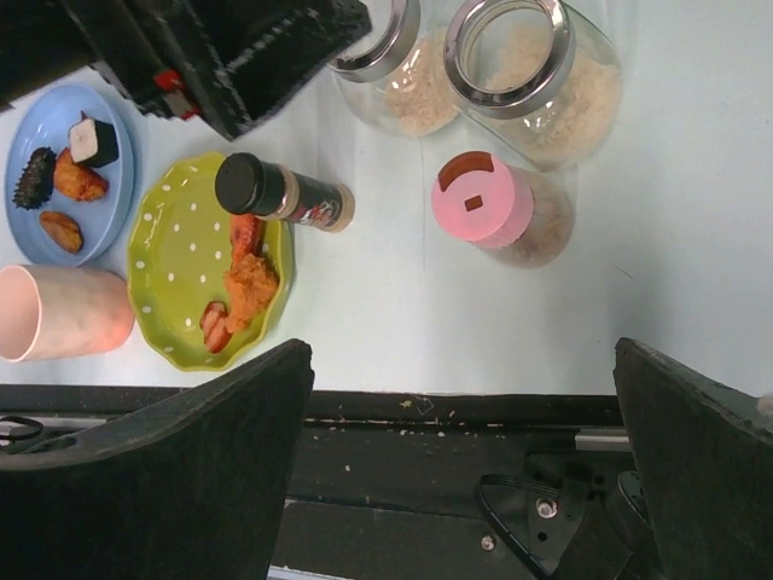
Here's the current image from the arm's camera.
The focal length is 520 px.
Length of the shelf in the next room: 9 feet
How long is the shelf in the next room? 9 feet long
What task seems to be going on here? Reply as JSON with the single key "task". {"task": "handling food and seasoning containers on a tabletop"}
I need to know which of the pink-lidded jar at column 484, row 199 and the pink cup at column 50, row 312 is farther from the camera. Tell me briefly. Probably the pink cup.
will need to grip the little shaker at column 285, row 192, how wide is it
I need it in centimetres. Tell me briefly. About 3.5 centimetres, judging by the image.
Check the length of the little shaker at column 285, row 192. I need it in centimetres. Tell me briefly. It's 10.5 centimetres long.
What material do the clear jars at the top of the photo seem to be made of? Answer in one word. Glass
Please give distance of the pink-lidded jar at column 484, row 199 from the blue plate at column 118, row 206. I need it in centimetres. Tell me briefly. ~42.4 centimetres
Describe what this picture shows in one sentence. A pale tabletop seen from above holds plates of food, a cup, seasoning containers and clear jars, with dark gripper parts in the foreground.
